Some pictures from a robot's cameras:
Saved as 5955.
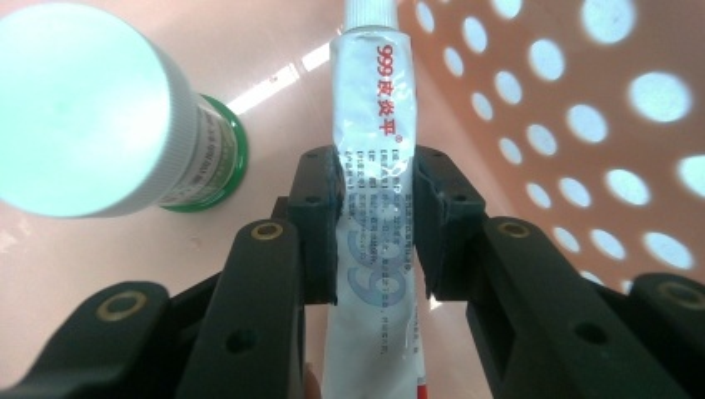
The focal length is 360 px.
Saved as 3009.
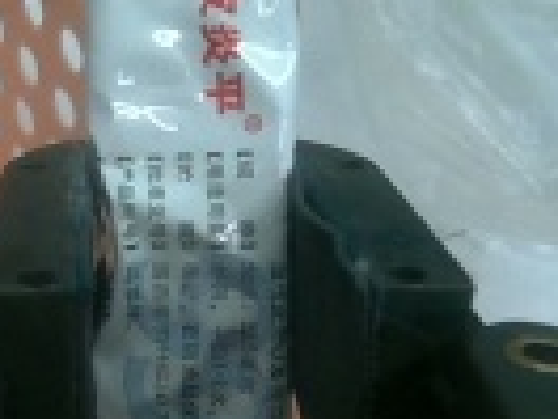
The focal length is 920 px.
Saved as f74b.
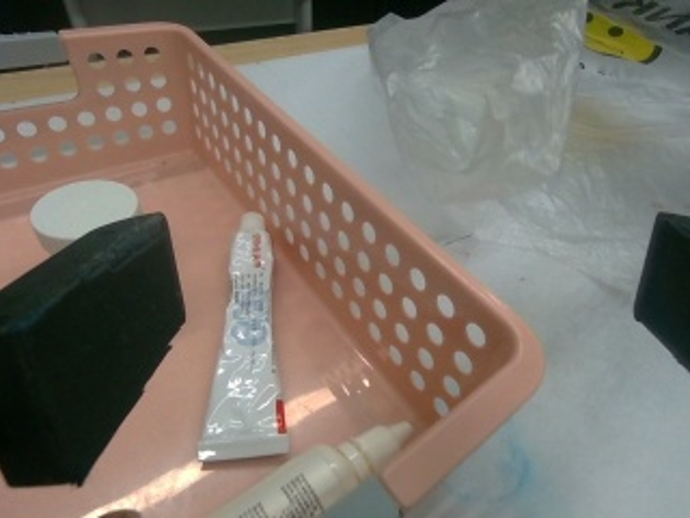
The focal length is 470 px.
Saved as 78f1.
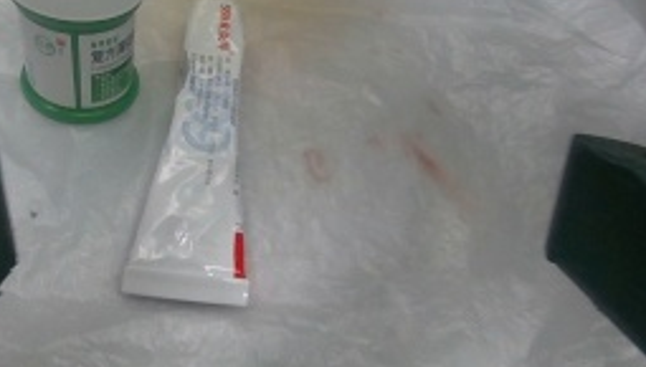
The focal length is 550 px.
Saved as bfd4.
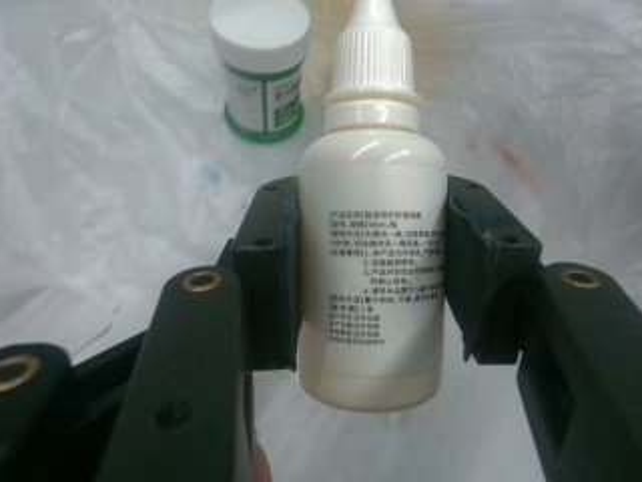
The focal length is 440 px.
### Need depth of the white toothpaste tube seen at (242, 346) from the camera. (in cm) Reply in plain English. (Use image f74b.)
Looks like 21.1 cm.

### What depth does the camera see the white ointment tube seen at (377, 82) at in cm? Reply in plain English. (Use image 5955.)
8.6 cm from the camera.

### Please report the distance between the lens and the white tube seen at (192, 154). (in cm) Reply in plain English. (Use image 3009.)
It's about 8.6 cm away.

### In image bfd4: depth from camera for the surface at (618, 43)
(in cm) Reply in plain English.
It's roughly 26.2 cm from the lens.

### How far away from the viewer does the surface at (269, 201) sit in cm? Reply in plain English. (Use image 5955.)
It's 12.1 cm away.

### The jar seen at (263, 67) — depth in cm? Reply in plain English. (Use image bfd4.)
About 17.3 cm from the camera.

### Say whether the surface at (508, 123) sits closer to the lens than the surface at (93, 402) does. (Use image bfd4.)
no

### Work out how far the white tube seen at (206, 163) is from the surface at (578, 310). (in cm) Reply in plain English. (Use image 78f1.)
approx 13.0 cm

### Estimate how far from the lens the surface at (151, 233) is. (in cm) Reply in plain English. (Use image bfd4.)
Approximately 18.1 cm.

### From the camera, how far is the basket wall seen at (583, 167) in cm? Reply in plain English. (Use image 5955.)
About 8.0 cm.

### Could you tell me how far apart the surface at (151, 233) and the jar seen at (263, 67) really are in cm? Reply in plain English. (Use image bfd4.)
roughly 8.1 cm

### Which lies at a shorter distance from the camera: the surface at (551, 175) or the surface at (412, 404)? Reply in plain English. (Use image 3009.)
Closer: the surface at (412, 404)

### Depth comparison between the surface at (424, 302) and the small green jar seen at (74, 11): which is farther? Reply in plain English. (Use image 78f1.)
I'd go with the surface at (424, 302).

